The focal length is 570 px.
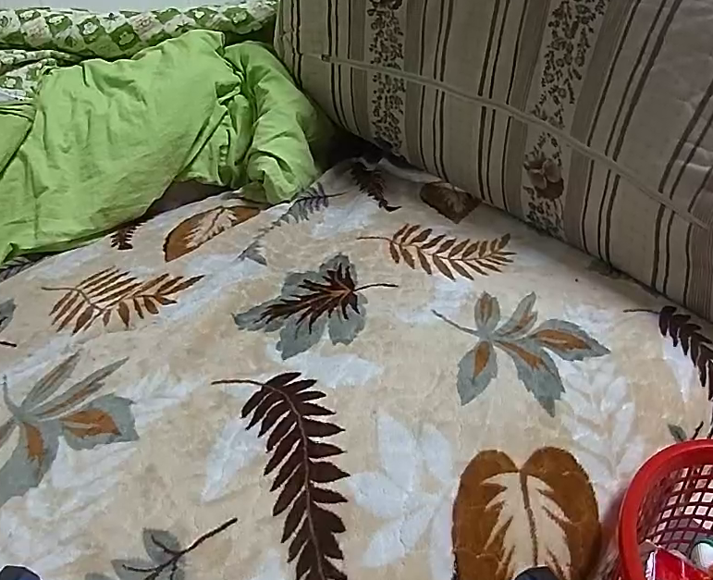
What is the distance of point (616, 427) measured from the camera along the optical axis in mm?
366

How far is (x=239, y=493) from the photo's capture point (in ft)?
0.99

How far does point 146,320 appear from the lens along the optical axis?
47.8 centimetres

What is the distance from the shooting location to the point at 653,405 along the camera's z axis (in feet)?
1.28

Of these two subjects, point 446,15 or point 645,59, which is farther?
point 446,15

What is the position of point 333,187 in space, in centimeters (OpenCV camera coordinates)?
(-2.9, -14.0, 76.5)

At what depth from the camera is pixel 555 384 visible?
400 millimetres

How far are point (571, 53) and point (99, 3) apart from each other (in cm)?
83.2

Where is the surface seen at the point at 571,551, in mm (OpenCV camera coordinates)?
(129, 142, 285)

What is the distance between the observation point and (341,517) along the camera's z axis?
0.940 ft

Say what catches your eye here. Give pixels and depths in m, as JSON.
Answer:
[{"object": "big striped bolster pillow", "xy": [558, 89], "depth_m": 0.556}, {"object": "leaf-print blanket", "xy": [142, 460], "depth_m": 0.328}]

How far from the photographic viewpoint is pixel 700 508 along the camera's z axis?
1.129ft

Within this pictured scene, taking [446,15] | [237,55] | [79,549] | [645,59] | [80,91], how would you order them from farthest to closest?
[237,55], [80,91], [446,15], [645,59], [79,549]

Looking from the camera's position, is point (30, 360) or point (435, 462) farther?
point (30, 360)

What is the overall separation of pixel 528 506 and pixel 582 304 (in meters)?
0.26

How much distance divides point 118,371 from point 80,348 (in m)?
0.06

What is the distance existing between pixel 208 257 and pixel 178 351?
0.18m

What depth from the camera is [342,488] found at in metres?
0.30
